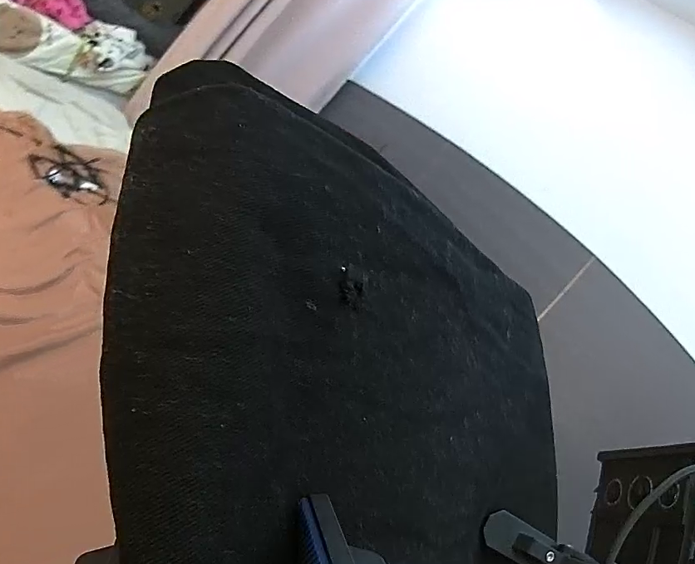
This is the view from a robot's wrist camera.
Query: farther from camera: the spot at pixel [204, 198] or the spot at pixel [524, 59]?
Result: The spot at pixel [524, 59]
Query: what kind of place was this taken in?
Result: It looks like a bedroom, with a bed covered in orange and white bedding.
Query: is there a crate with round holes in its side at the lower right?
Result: yes, a dark one
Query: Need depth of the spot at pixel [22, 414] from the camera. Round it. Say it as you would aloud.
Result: Thirteen inches
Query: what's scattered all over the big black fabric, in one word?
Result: lint
